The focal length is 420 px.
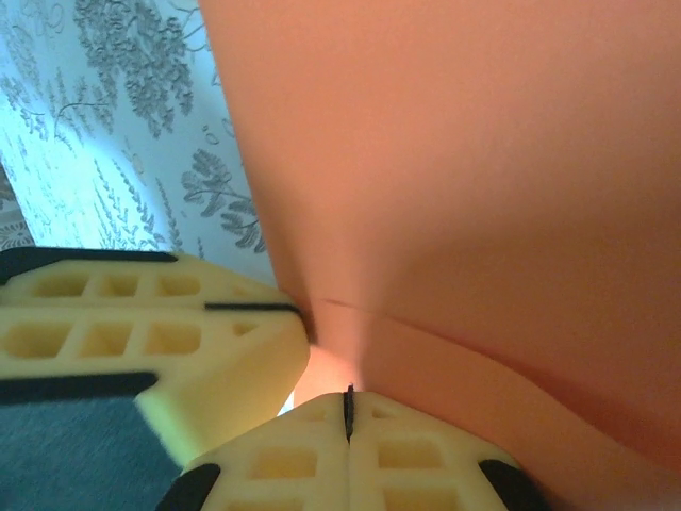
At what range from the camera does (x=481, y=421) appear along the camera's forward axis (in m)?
0.071

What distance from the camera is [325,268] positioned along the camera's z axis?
0.294ft

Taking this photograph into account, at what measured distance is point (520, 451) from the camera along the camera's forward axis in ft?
0.220

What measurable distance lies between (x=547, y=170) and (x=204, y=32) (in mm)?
80

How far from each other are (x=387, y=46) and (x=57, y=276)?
8.6 centimetres

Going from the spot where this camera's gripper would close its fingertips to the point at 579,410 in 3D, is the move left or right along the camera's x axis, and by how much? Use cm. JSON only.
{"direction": "right", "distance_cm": 3.2}

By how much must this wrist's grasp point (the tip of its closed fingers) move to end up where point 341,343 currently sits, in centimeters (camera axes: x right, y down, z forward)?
(-0.2, -1.6, 0.1)

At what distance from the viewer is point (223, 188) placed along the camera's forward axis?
0.111 metres

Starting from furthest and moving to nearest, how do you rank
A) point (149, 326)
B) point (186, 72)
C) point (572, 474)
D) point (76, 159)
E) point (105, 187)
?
point (76, 159) → point (105, 187) → point (186, 72) → point (149, 326) → point (572, 474)

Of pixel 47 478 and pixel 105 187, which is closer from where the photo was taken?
pixel 47 478

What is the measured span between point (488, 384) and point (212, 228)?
3.54 inches

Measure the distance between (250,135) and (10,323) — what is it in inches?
2.34

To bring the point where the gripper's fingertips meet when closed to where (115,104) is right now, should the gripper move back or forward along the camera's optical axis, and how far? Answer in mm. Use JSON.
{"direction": "forward", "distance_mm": 53}

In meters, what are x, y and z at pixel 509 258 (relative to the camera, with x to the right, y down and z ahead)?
(0.023, 0.000, 0.058)

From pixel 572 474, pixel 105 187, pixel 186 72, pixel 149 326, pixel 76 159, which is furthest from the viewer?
pixel 76 159

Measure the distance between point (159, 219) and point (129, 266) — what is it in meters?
0.060

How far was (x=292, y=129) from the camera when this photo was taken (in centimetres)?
8.2

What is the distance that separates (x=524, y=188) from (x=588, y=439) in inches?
1.46

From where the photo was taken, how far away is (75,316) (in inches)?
3.20

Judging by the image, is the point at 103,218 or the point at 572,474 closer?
the point at 572,474

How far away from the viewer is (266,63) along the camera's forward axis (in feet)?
0.264

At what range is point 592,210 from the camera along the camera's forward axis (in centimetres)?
4.8

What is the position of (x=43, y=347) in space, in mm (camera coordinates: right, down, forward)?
(-58, 18, 79)

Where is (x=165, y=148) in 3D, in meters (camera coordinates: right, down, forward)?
(-0.056, -0.033, 0.129)

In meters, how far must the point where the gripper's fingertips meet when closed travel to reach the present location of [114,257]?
0.069

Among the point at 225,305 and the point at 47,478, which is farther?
the point at 225,305

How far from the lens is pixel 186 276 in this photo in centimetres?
10.2
